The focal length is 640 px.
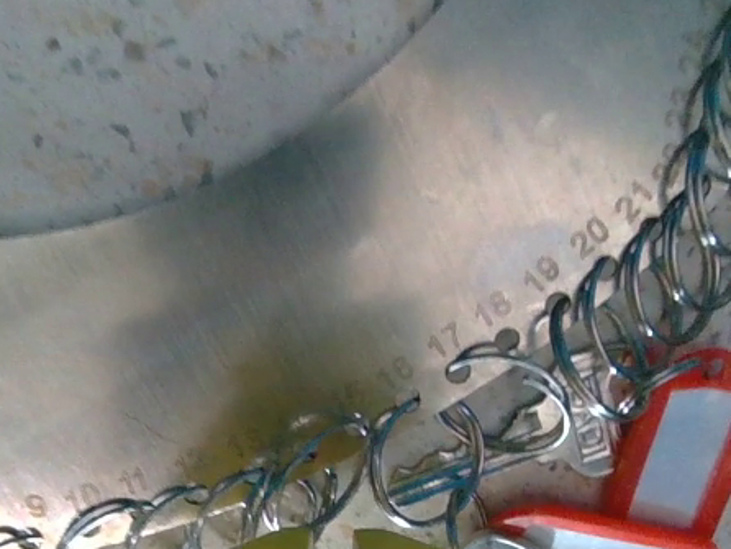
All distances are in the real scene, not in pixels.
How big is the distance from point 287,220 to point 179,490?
0.052m

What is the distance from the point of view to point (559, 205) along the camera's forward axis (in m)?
0.110

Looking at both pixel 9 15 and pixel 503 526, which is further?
pixel 503 526

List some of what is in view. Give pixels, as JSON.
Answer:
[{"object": "keyring", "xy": [589, 440]}]

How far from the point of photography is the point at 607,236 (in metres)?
0.113

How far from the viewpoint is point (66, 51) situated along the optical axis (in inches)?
3.72

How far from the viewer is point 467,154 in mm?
107

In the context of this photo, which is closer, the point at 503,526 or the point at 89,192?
the point at 89,192

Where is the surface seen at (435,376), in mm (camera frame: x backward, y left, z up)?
(-113, -12, -18)

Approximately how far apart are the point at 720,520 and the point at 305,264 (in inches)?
3.65

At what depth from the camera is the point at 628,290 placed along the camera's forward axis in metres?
0.115

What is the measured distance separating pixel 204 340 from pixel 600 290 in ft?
0.226

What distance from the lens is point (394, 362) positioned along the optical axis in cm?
11.2

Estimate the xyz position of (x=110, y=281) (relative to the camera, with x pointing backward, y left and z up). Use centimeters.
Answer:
(-10.2, 4.1, -0.1)

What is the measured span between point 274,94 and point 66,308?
0.158 ft

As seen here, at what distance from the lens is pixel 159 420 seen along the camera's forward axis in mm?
108

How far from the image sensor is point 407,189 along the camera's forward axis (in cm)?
10.6
